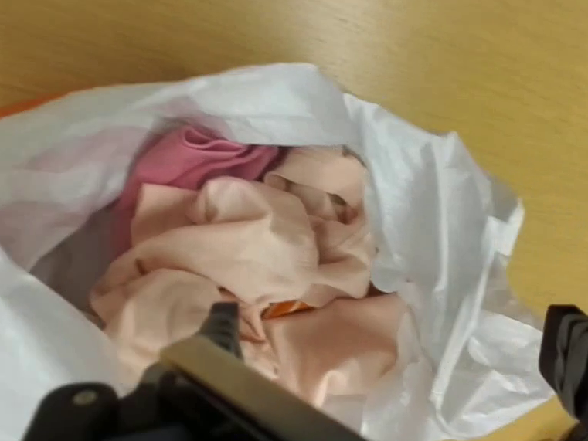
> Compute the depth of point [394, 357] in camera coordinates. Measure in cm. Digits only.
33.4
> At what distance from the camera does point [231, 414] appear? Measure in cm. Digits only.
9.4
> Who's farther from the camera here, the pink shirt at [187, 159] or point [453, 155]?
pink shirt at [187, 159]
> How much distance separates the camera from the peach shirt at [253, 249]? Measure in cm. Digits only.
30.7
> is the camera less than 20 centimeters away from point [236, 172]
Nope.
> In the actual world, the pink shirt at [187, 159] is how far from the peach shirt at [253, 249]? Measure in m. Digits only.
0.061
